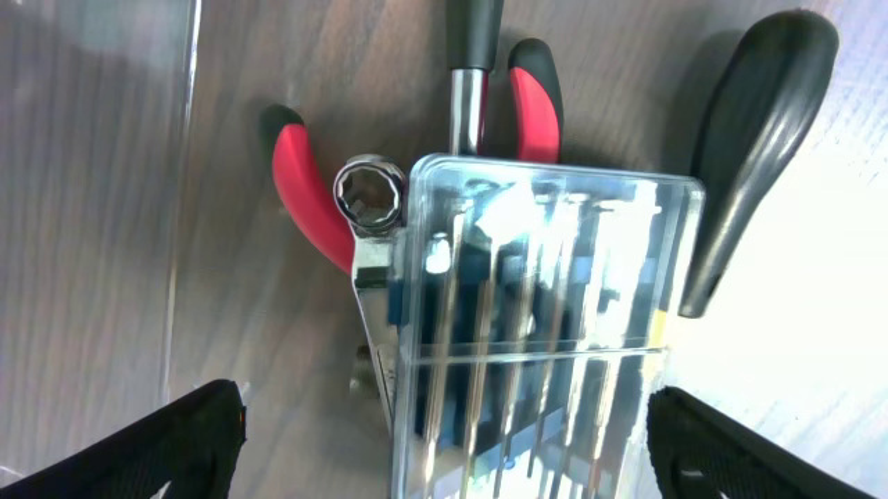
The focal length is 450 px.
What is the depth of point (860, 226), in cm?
13.2
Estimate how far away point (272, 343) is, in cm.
15.5
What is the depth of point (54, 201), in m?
0.15
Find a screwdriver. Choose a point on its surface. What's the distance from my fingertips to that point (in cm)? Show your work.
Where the fingertips would meet: pixel (443, 409), depth ≈ 9.5 cm
Screwdriver: pixel (772, 85), depth ≈ 10.4 cm
Ahead = object depth - fingertip depth = 10.4 - 9.5 = 0.9 cm
Right of the fingertips ≈ 7.6 cm
Down from the fingertips ≈ -7.2 cm
Distance = √(ahead² + right² + down²) = √(0.9² + 7.6² + (-7.2)²) = 10.5 cm
